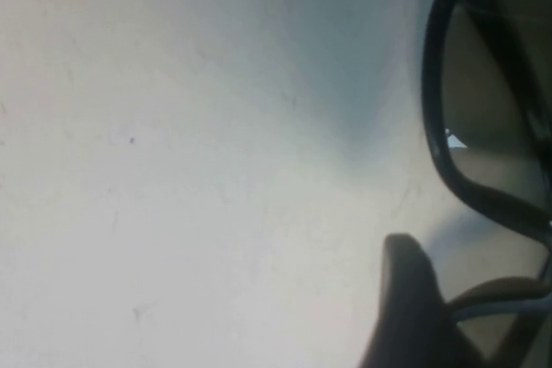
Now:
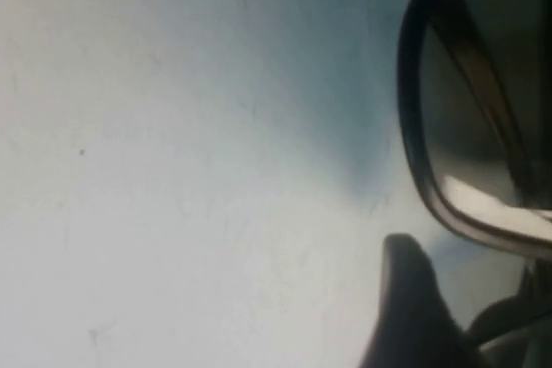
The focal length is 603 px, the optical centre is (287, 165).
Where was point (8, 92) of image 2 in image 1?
[64, 84]
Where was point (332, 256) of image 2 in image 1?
[365, 242]
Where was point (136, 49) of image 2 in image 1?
[184, 45]
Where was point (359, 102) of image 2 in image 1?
[393, 94]
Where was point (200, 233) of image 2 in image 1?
[240, 219]
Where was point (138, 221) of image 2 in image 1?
[182, 207]
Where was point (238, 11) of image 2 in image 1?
[280, 8]
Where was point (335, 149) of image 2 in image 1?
[369, 139]
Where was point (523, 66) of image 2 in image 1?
[551, 60]
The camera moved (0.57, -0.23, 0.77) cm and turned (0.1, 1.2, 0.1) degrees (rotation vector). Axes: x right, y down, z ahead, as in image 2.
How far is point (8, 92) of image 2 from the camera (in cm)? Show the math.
In image 1: (64, 84)
Lens distortion: small
Corrected for the turn = (64, 84) rotated by (-0.1, -1.2, -0.1) degrees = (49, 85)
Parallax in x = 49 - 8 = 41 px
Pixels from centre = 49 - 287 = -238 px
Depth = (focal length · move right - pixels from centre · move ahead) / parallax = (603 · 0.57 - (-238) · 0.77) / 41 = (343.71 - (-183.26)) / 41 = 526.97 / 41 = 12.9 cm
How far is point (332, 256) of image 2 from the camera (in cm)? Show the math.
In image 1: (365, 242)
Lens distortion: small
Corrected for the turn = (365, 242) rotated by (-0.1, -1.2, -0.1) degrees = (352, 243)
Parallax in x = 352 - 332 = 20 px
Pixels from centre = 352 - 287 = 65 px
Depth = (focal length · move right - pixels from centre · move ahead) / parallax = (603 · 0.57 - 65 · 0.77) / 20 = (343.71 - 50.05) / 20 = 293.66 / 20 = 14.7 cm
